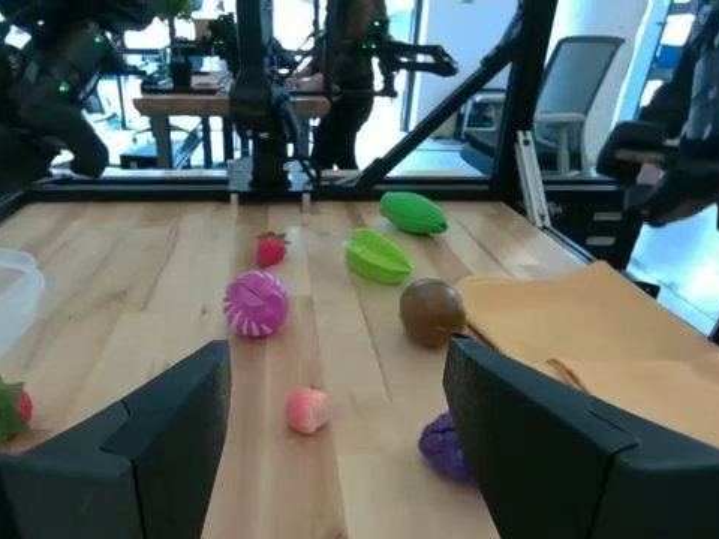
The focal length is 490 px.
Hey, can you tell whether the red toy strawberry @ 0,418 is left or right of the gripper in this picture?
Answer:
left
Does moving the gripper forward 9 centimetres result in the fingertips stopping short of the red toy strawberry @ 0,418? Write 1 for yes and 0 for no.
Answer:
1
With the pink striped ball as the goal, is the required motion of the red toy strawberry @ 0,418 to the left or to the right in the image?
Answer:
right
